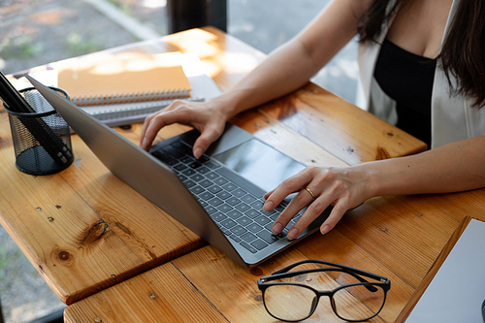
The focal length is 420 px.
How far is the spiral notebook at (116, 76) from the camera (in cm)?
104.3
